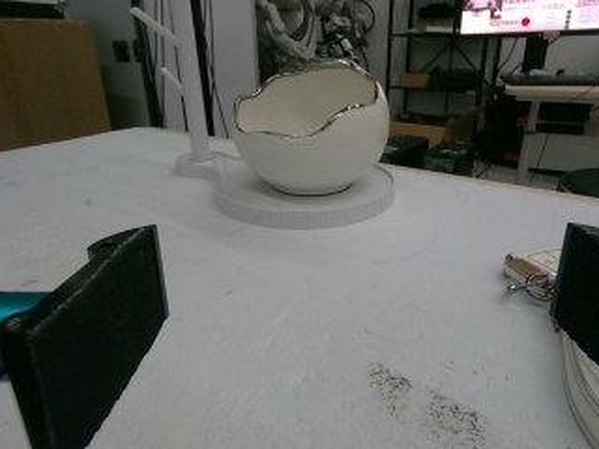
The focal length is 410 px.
the fob at (534, 268) distance from viewpoint (centimeters) ... 22.6
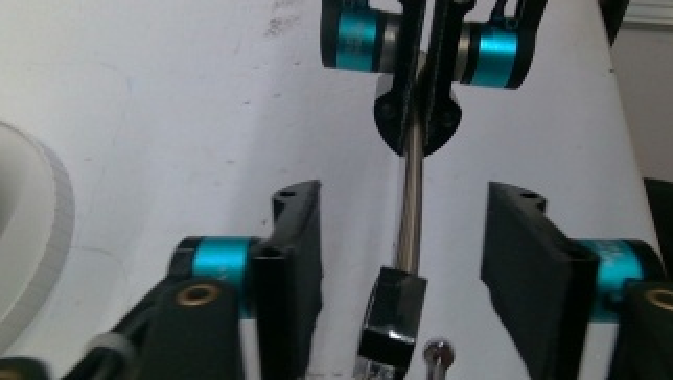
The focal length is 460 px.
the surface at (55, 124) distance from viewpoint (centimeters) ... 29.2
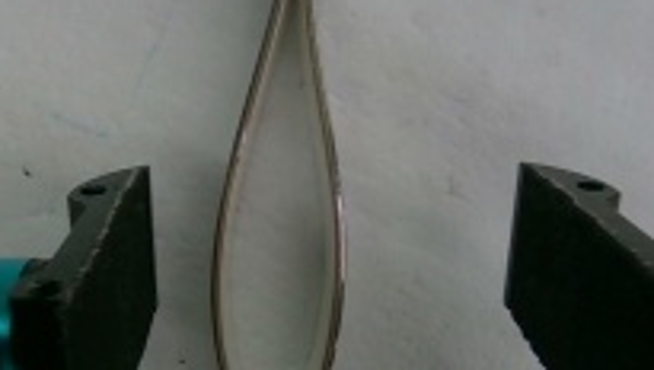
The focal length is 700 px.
the pale leather loop strap at (279, 272) distance from viewpoint (centimeters) ... 11.9
